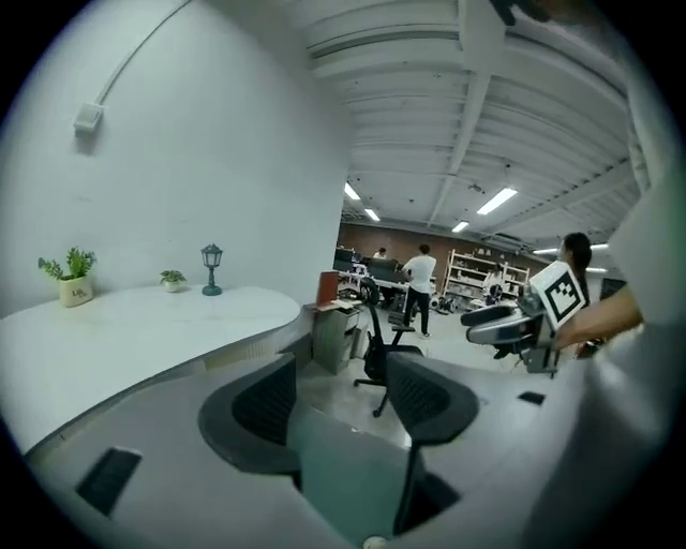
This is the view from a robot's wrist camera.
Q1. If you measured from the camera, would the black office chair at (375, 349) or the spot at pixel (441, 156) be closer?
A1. black office chair at (375, 349)

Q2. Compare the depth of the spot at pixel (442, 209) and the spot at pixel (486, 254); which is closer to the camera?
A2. spot at pixel (442, 209)

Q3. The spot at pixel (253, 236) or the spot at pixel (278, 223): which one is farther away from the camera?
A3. spot at pixel (278, 223)

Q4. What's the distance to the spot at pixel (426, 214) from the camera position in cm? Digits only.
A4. 432

